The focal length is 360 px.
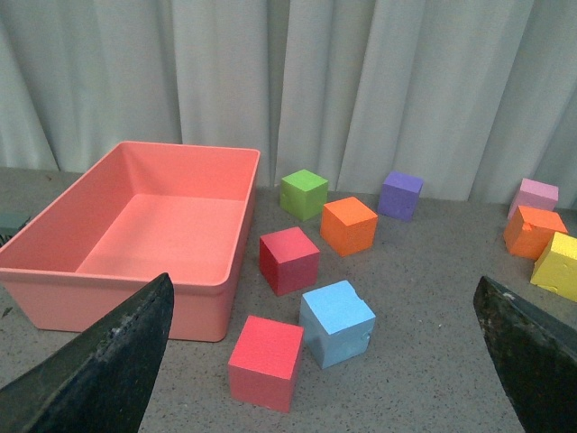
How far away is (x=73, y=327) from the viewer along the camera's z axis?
396 mm

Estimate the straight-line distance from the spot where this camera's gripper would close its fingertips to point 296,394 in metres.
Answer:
0.301

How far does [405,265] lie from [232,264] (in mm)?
285

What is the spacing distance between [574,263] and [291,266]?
1.242 ft

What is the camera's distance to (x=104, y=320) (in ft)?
0.253

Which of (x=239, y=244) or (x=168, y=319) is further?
(x=239, y=244)

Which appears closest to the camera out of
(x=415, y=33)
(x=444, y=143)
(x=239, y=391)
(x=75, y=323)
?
(x=239, y=391)

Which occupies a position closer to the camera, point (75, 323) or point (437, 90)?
point (75, 323)

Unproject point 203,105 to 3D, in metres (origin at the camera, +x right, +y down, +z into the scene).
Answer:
(-0.151, -0.208, 0.641)

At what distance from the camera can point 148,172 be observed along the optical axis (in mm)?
634

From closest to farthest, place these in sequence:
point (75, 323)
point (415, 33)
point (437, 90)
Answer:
point (75, 323) → point (415, 33) → point (437, 90)

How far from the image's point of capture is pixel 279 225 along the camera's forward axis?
61.1 centimetres

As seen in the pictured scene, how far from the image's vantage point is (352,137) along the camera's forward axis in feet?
2.138

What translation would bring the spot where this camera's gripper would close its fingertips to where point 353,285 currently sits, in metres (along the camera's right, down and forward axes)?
(0.081, 0.069, 0.396)

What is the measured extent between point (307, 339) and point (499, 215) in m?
0.493

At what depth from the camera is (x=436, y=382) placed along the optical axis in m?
0.380

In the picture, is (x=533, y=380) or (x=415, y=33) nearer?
(x=533, y=380)

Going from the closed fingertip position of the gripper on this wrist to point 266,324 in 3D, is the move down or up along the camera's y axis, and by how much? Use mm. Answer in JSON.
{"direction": "down", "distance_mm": 84}

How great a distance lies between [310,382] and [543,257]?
1.272 feet

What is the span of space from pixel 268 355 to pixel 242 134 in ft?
1.464

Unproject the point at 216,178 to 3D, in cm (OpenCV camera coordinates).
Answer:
(-12.6, -7.7, 63.8)

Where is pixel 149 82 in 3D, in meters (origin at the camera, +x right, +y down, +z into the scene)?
(-0.242, -0.243, 0.623)

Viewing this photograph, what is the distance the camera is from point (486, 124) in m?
0.631

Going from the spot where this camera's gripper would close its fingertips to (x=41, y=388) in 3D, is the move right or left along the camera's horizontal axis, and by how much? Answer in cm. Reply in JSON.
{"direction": "left", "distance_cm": 5.2}

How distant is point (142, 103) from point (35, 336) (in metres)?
0.416

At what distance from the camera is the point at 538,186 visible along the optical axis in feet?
2.123

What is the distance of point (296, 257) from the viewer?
44.8cm
